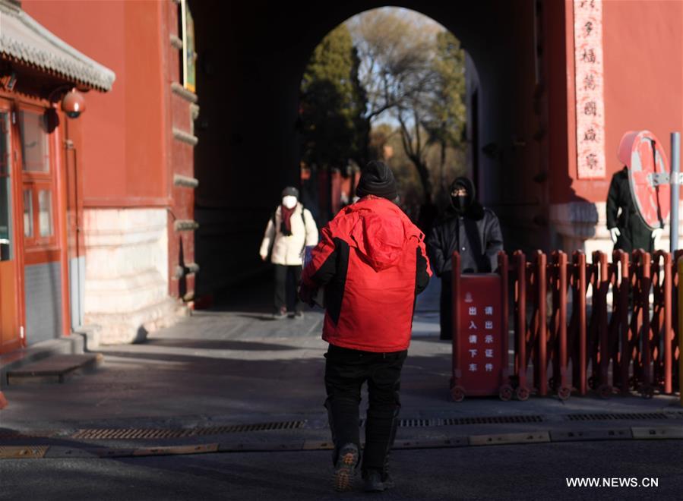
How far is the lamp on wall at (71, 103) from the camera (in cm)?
1025.0
